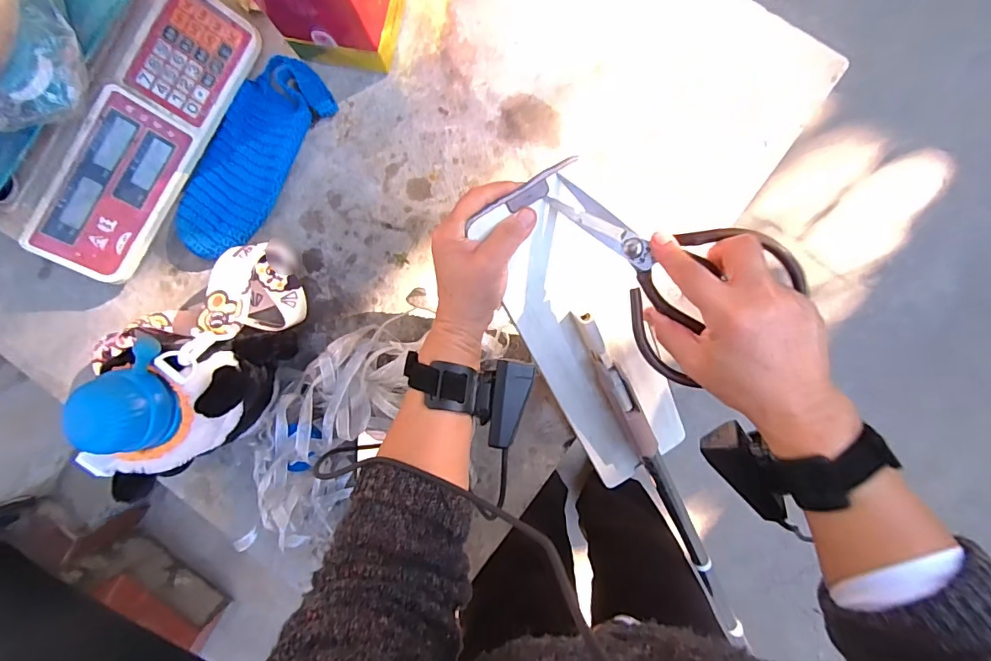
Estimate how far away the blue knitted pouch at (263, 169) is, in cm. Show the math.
Opposite edges: (310, 66), (189, 252)
True size ≈ 24.7 cm
Size in the image = √((310 - 189)² + (252 - 66)²) = 222 px
Focal length ≈ 480 px
Distance = focal length × true size / size in the image = 480 × 24.7 / 222 = 53.4 cm
